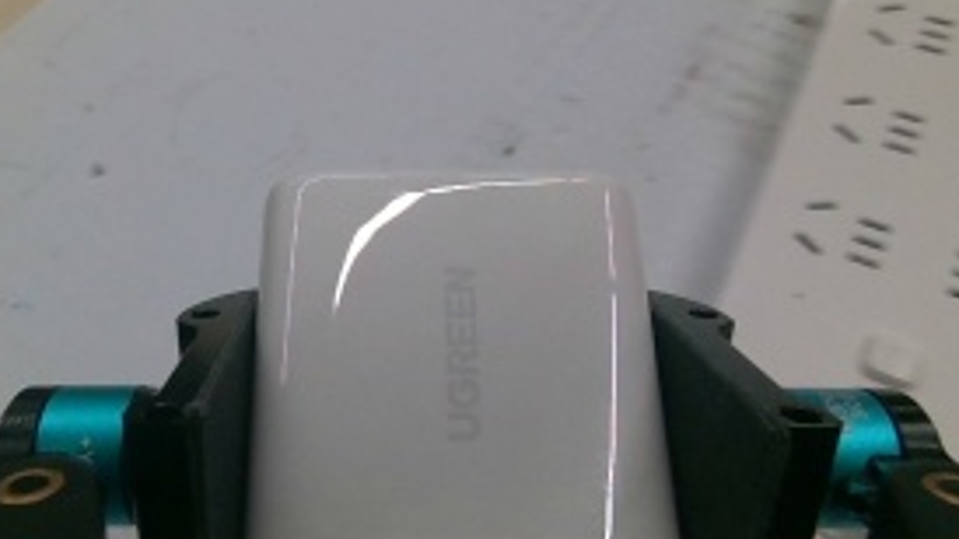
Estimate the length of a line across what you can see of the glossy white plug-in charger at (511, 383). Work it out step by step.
Real size ≈ 4.9 cm
Edge pixels: (257, 383), (656, 383)
Size in pixels = 656 - 257 = 399 px
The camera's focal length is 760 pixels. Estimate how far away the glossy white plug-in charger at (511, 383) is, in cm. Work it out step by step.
Distance = focal length × real size / size in pixels = 760 × 4.9 / 399 = 9.3 cm
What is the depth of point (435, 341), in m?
0.093
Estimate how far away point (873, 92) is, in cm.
22.9
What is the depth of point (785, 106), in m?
0.266
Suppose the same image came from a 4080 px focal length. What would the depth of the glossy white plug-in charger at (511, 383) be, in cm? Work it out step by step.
Distance = focal length × real size / size in pixels = 4080 × 4.9 / 399 = 50.1 cm
